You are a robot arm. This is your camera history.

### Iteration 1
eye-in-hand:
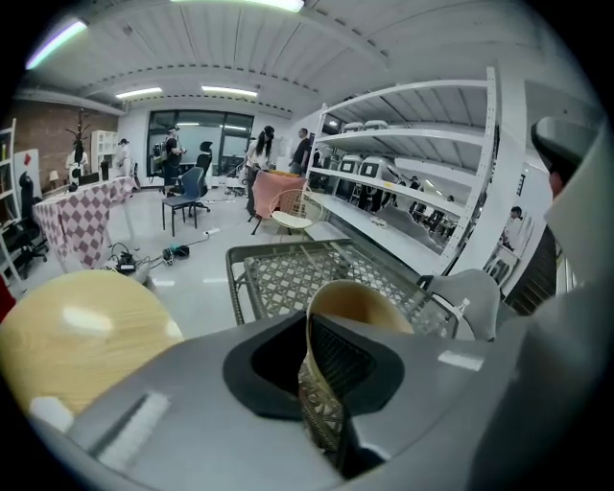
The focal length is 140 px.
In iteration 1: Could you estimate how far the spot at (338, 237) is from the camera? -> 2.12 m

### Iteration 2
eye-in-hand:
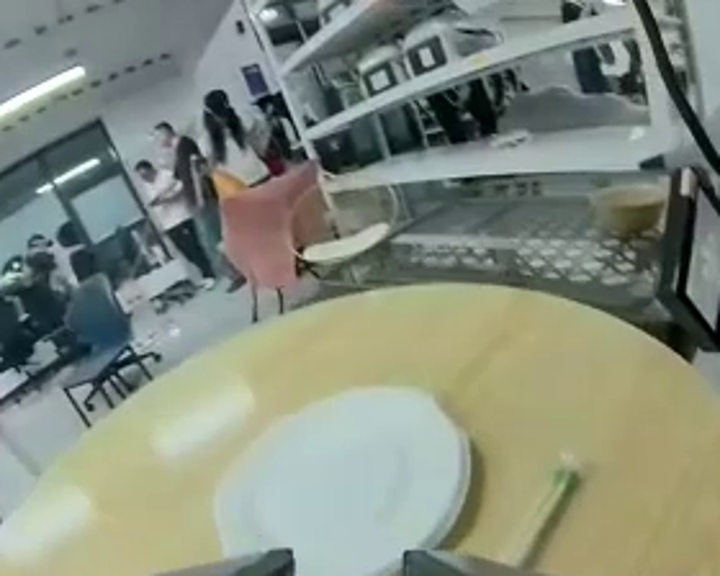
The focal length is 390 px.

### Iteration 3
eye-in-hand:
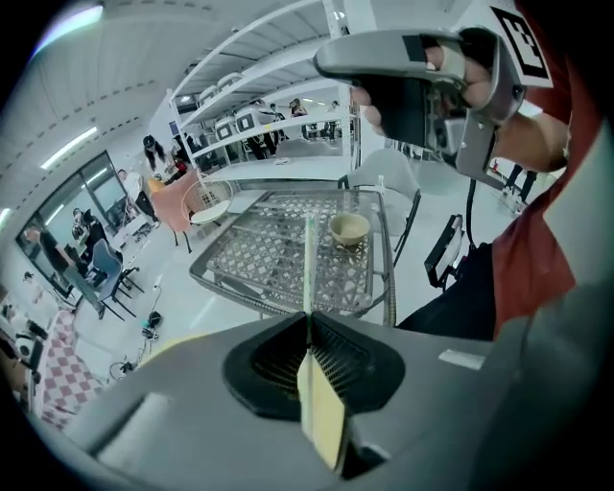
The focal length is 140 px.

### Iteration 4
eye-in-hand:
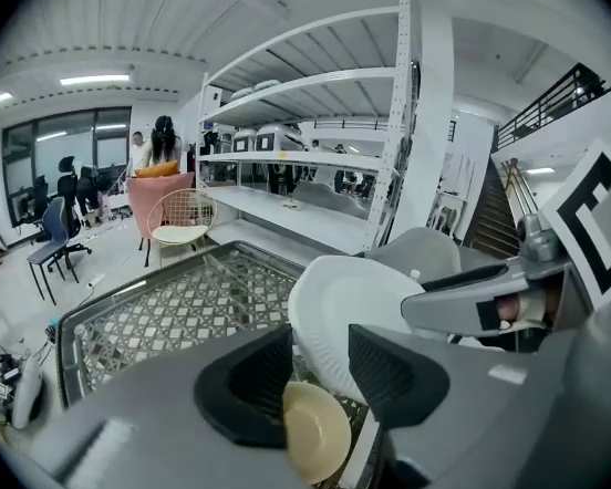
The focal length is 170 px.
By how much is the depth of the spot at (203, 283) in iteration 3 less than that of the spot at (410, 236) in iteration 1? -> 0.92 m
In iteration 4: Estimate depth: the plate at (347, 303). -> 0.13 m
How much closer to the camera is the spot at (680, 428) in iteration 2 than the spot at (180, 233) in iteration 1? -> 1.38 m
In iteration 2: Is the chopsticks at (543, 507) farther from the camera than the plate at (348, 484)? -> No
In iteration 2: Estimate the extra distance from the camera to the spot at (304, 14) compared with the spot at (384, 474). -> 5.58 m
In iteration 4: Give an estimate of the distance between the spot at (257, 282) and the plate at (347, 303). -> 0.36 m
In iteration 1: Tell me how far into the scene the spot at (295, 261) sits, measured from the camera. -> 0.50 m
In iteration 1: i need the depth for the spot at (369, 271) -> 0.55 m
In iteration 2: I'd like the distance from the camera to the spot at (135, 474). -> 0.27 m
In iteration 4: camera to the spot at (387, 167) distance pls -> 0.60 m
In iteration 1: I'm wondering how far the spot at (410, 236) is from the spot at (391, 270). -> 1.04 m
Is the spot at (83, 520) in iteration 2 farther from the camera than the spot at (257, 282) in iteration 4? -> No
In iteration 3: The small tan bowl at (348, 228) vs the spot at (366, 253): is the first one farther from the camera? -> Yes
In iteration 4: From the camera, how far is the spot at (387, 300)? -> 0.13 m
